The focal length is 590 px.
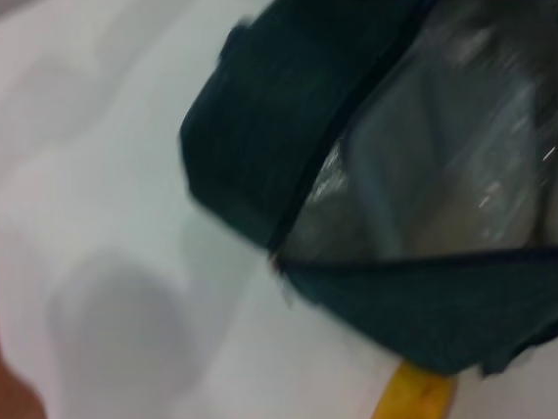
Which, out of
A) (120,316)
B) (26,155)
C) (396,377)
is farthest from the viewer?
(26,155)

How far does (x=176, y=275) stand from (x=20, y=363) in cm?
12.9

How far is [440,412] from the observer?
349 millimetres

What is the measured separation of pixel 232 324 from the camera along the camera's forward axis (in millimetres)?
423

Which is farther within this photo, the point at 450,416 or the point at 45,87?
the point at 45,87

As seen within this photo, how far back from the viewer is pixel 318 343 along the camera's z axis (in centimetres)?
40.2

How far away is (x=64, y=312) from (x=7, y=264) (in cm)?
7.6

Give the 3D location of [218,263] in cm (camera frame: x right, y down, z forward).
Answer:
(-4.5, 4.1, 44.9)

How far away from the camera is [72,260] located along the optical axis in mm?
482

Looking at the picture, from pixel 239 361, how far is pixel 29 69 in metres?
0.392

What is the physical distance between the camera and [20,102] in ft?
1.940

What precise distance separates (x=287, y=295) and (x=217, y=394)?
0.266 ft

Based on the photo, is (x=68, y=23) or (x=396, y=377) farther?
(x=68, y=23)

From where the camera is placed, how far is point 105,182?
1.693ft

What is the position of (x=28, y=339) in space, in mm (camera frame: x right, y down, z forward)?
(-187, 97, 454)

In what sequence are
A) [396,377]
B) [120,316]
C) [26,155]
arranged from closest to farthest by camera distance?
[396,377]
[120,316]
[26,155]

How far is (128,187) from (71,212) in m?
0.052

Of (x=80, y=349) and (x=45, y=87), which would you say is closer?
(x=80, y=349)

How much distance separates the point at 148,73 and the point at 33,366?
28.3cm

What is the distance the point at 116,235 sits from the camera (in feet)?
1.590

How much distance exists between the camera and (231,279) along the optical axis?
44.0 centimetres

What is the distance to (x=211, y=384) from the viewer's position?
0.405m

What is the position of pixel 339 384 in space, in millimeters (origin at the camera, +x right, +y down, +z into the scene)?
(39, 113, 386)
